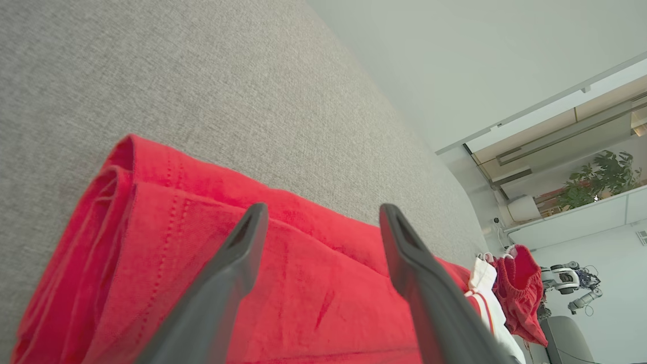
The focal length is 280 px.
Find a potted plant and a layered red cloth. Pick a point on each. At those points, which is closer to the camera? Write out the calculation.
Potted plant: pixel (599, 182), depth ≈ 329.9 cm
Layered red cloth: pixel (518, 285), depth ≈ 43.2 cm
Depths: 43.2 < 329.9
Closer: layered red cloth
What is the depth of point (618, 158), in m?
3.198
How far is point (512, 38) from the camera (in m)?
0.641
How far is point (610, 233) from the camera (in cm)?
255.2
